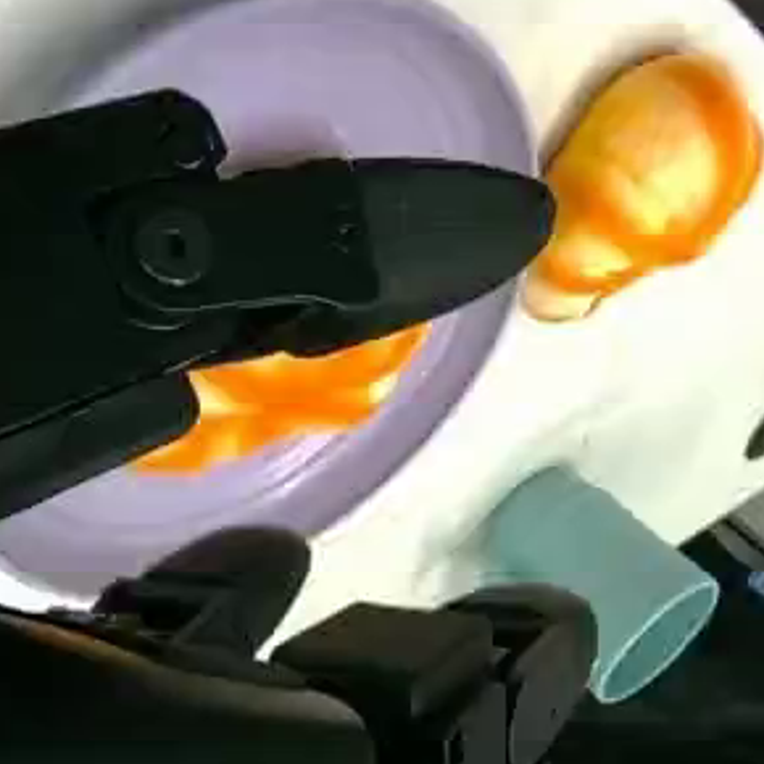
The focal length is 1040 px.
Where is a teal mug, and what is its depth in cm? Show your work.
Location: (601, 580)
Edge pixels: (509, 493), (675, 659)
Apparent size = √((675 − 509)² + (659 − 493)²) = 235 px
Actual size ≈ 11.5 cm
Distance = focal length × actual size ÷ apparent size = 1040 × 11.5 ÷ 235 = 50.9 cm
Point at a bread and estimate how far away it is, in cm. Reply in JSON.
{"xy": [291, 391], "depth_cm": 30.1}
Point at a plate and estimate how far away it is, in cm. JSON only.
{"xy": [341, 77], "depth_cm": 26.7}
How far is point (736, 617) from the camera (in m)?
1.07
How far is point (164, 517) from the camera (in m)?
0.33
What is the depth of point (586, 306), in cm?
38.8
